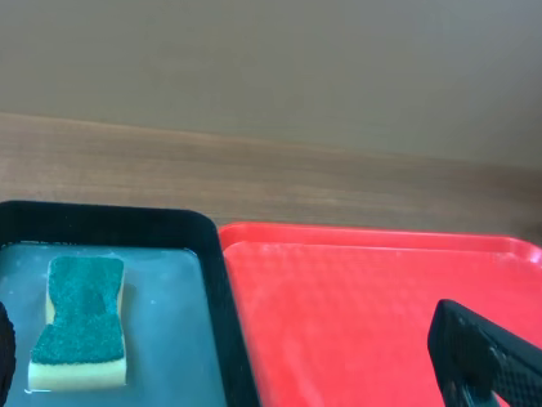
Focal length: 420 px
gripper lateral delta to the black rectangular tray at (x=19, y=220): Left 0.166 m.
the black rectangular tray at (x=19, y=220) observed depth: 0.343 m.
left or right from the jaws to the red tray at (x=340, y=289): Right.
approach-axis distance from fingertips to the red tray at (x=340, y=289): 0.223 m.
